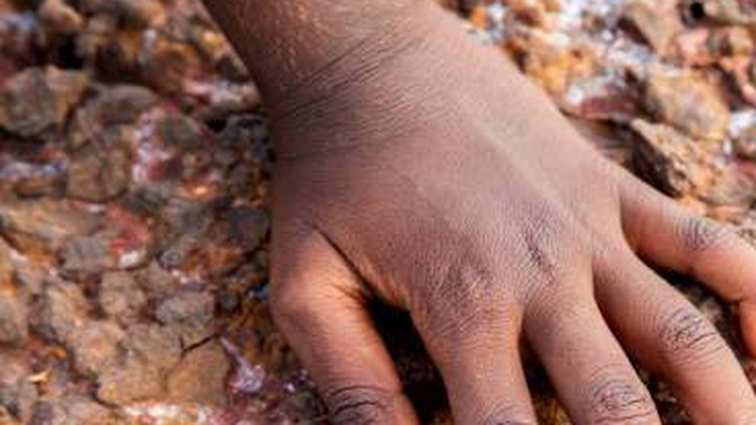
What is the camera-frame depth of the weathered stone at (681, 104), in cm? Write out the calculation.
Edges: (643, 82), (729, 119)
Physical span across the view ≈ 2.2 cm
Span in pixels = √((729 − 643)² + (119 − 82)²) = 94 px
Focal length ≈ 2190 px
Depth = focal length × physical span ÷ span in pixels = 2190 × 2.2 ÷ 94 = 51.3 cm
